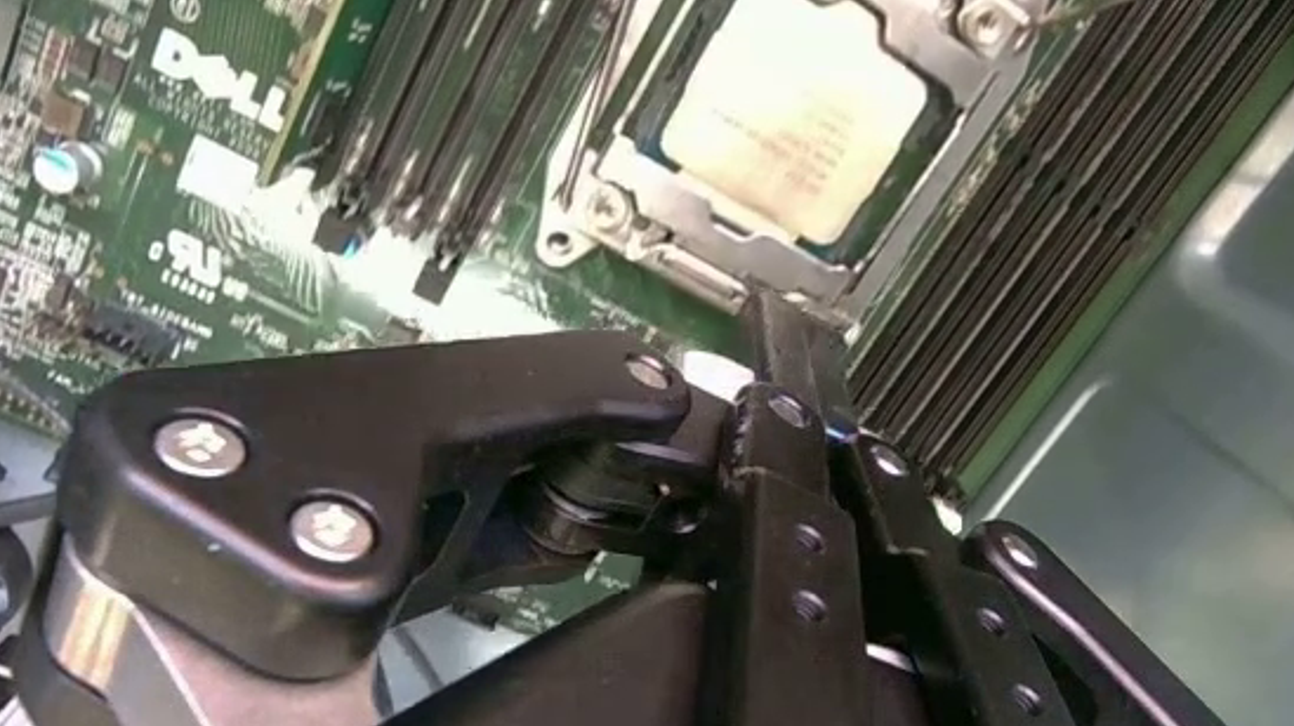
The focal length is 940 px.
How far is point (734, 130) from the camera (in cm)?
18.6
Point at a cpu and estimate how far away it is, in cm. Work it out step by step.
Position in the image: (788, 109)
Edge pixels: (736, 205), (860, 7)
Apparent size = √((860 − 736)² + (205 − 7)²) = 234 px
True size ≈ 4.5 cm
Depth = focal length × true size ÷ apparent size = 940 × 4.5 ÷ 234 = 18.1 cm
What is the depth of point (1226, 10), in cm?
19.0
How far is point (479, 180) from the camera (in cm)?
19.3
